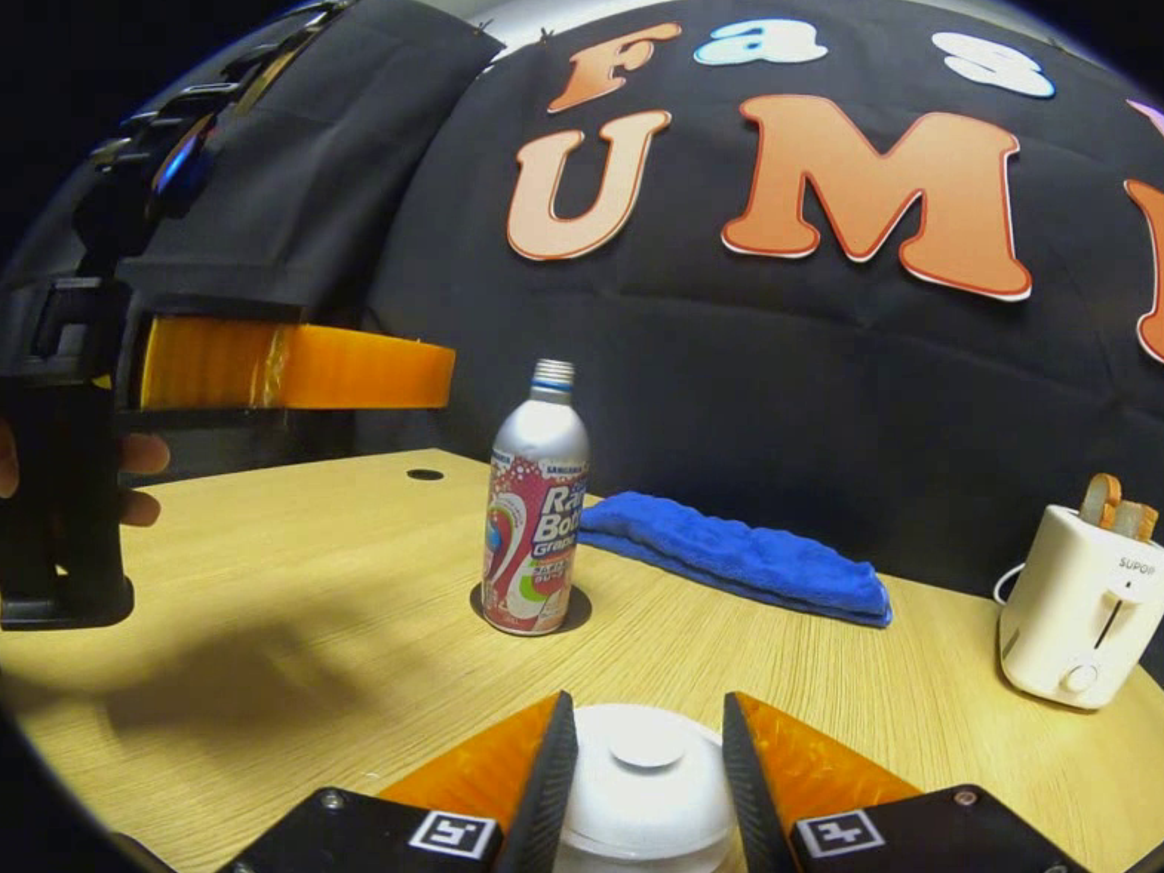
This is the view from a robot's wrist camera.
the depth move for the blue towel near <776, 568> to reach the bottle, relative to the camera, is closer
To reach the blue towel near <776, 568>, the bottle would have to move horizontally in the image, toward the right.
